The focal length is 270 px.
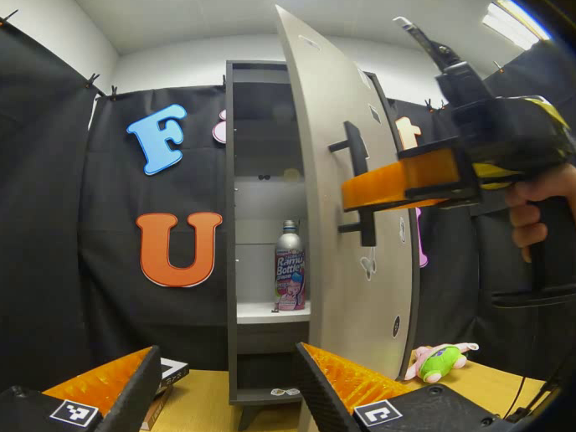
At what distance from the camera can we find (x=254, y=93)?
0.62 metres

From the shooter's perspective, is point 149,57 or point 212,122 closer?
point 212,122

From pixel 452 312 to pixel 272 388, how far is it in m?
0.97

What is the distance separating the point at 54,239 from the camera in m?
0.64

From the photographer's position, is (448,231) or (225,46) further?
(225,46)

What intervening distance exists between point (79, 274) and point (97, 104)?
919mm

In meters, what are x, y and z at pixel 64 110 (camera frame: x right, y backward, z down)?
(-0.855, -0.715, -0.516)

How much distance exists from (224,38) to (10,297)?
2332 millimetres

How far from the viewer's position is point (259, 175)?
2.496 ft

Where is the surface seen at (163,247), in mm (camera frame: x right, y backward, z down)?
(-414, -821, 119)

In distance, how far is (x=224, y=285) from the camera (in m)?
0.81

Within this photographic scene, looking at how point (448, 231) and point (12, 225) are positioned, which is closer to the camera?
point (12, 225)

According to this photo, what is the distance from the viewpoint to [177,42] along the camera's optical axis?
1676 mm

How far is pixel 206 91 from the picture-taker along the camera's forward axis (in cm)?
114.4

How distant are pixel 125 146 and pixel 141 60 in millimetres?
1348

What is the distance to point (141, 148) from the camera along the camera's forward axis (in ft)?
3.14

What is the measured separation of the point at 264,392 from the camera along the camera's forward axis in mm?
422

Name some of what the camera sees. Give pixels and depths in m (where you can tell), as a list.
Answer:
- flat box [166, 375]
- tall cabinet [239, 233]
- silver bottle [290, 265]: 0.500 m
- handle [357, 170]
- white shelf [264, 315]: 0.428 m
